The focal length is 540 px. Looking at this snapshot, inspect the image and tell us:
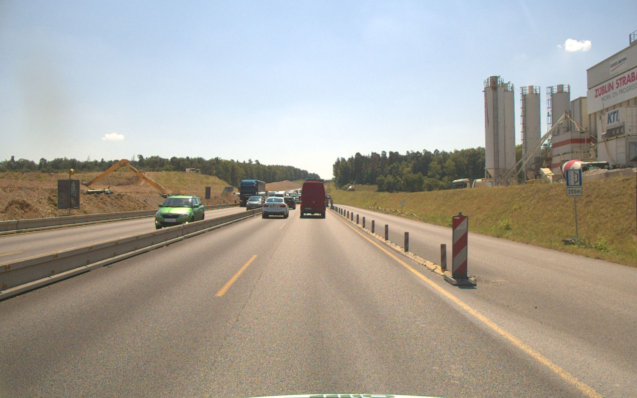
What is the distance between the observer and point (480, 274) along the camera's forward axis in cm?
1104

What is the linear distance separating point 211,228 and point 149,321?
58.2ft

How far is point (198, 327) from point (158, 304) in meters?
1.58

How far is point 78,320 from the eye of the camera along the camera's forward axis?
664cm

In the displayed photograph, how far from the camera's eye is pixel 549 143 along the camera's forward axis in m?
78.8

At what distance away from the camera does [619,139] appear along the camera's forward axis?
54497mm

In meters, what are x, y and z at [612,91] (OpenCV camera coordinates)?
(34.51, -11.93, 63.96)

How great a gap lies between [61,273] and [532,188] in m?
31.4

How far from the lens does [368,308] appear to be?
760 cm

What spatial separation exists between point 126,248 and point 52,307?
5.86 m

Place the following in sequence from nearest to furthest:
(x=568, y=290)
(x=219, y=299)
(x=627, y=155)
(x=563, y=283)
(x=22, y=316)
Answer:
(x=22, y=316)
(x=219, y=299)
(x=568, y=290)
(x=563, y=283)
(x=627, y=155)

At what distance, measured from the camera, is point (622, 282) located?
33.8 feet

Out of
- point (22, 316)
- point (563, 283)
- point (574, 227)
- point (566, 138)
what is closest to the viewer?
point (22, 316)

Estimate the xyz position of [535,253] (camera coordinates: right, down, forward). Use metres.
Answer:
(6.27, 1.61, 15.81)

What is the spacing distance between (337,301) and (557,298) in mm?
3566

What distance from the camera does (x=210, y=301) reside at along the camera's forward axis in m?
7.87

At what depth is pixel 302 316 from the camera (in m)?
7.03

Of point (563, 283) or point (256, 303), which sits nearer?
point (256, 303)

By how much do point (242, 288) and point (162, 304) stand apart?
174 centimetres

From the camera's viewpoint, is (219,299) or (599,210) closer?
(219,299)

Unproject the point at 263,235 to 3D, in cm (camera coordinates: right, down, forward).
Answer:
(-242, 152, 2152)

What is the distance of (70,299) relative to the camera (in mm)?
8035

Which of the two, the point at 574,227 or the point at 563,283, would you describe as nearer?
the point at 563,283
